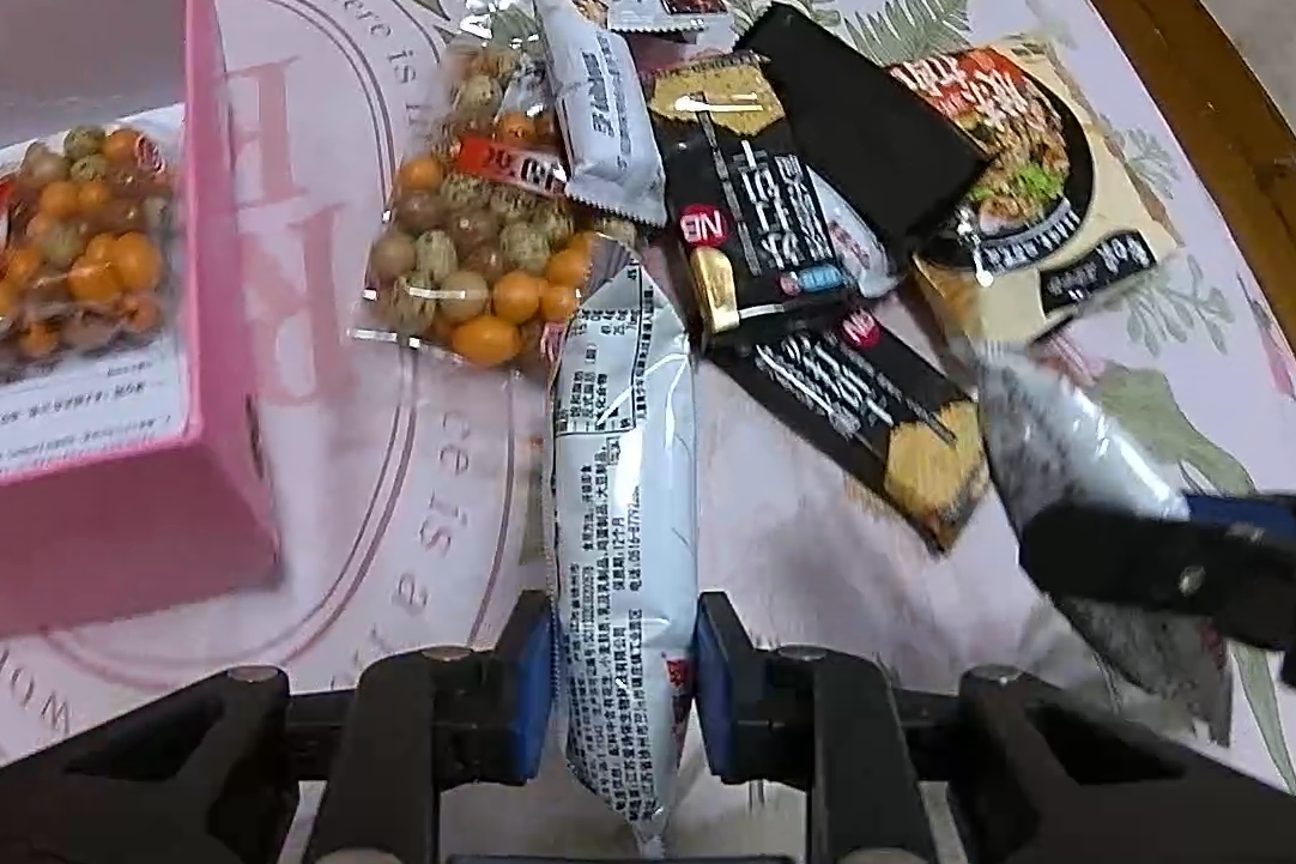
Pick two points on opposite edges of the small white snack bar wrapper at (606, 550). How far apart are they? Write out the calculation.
True size ≈ 2.4 cm
Opposite edges: (547, 551), (694, 549)
Apparent size = √((694 − 547)² + (551 − 549)²) = 147 px
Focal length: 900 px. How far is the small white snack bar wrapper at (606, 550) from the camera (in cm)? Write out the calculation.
Distance = focal length × true size / apparent size = 900 × 2.4 / 147 = 14.7 cm
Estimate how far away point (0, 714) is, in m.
0.22
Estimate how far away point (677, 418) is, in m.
0.15
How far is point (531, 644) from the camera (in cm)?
12.1
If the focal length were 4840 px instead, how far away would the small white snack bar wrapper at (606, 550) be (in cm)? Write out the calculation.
Distance = focal length × true size / apparent size = 4840 × 2.4 / 147 = 79.0 cm
